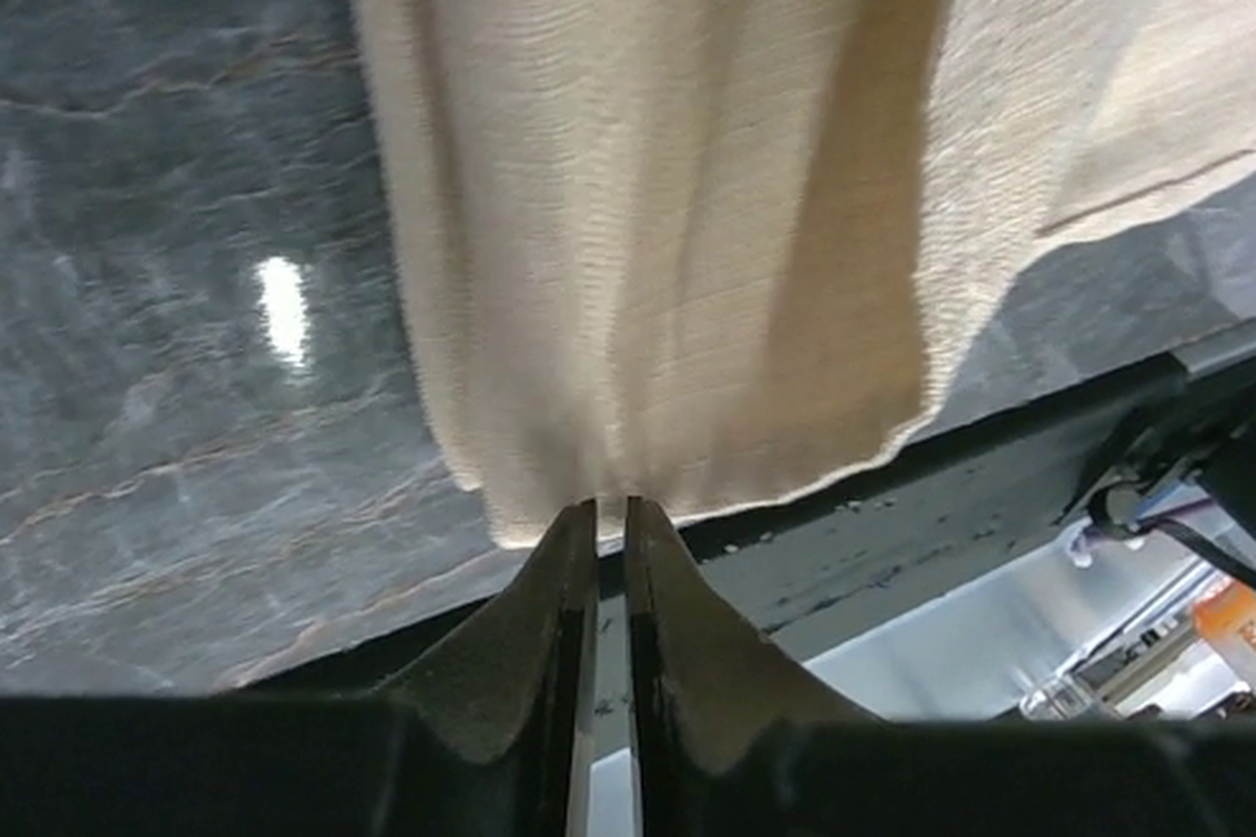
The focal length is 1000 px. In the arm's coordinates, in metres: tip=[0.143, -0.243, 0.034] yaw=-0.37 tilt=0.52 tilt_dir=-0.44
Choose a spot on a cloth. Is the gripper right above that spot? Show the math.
Cloth: at (753, 69)
Going straight down, the gripper lands at: (578, 477)
Gap right in the image ~ 0.035 m
Gap up in the image ~ 0.052 m
Image right, in the arm's axes = (cos(yaw), sin(yaw)) = (cos(-0.37), sin(-0.37)) = (0.932, -0.362)
Image up, in the arm's axes = (-sin(yaw), cos(yaw)) = (0.362, 0.932)
Move = gap right * image right + gap up * image up = 0.035 * (0.932, -0.362) + 0.052 * (0.362, 0.932) = (0.051, 0.036) m
New position = tip + move = (0.143, -0.243) + (0.051, 0.036) = (0.194, -0.207) m
Distance to move = sqrt(0.051**2 + 0.036**2) = 0.062 m
Lined up (within 0.02 m)? 0.062 >= 0.02, so no
